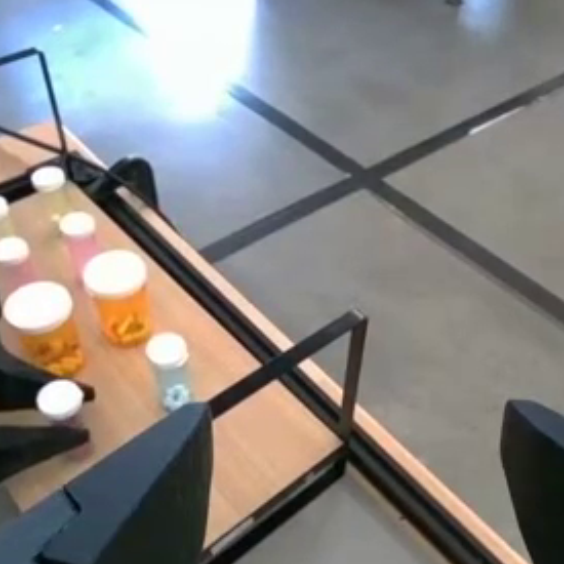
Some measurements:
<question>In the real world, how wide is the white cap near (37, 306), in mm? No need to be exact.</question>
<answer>47 millimetres</answer>
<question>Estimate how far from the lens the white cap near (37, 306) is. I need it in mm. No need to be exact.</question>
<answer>461 millimetres</answer>
